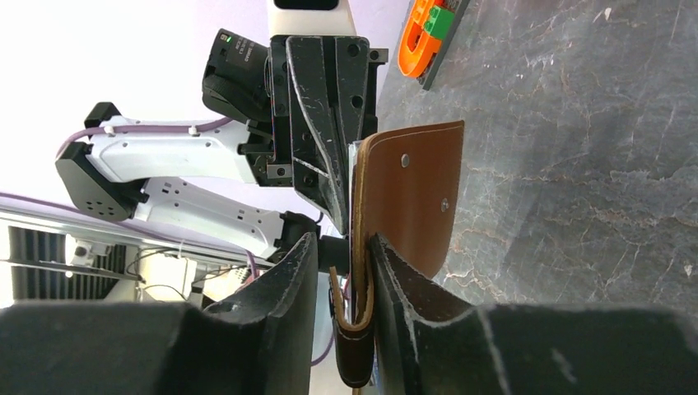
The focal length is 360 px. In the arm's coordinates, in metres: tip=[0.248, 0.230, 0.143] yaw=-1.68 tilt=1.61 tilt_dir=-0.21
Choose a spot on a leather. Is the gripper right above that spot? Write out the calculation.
Leather: at (406, 195)
Where the gripper would land: (596, 296)
Gap right in the image ~ 0.010 m, ignoring height (the point only appears left of the landing spot because of the viewpoint)
Gap up in the image ~ 0.026 m
Image right, in the arm's axes = (cos(yaw), sin(yaw)) = (cos(-1.68), sin(-1.68)) = (-0.109, -0.994)
Image up, in the arm's axes = (-sin(yaw), cos(yaw)) = (0.994, -0.109)
Move = gap right * image right + gap up * image up = 0.010 * (-0.109, -0.994) + 0.026 * (0.994, -0.109) = (0.025, -0.013) m
Target = tip + move = (0.248, 0.230) + (0.025, -0.013) = (0.273, 0.217) m
Distance to move = sqrt(0.025**2 + (-0.013)**2) = 0.028 m
Lined up (within 0.02 m)? 0.028 >= 0.02, so no
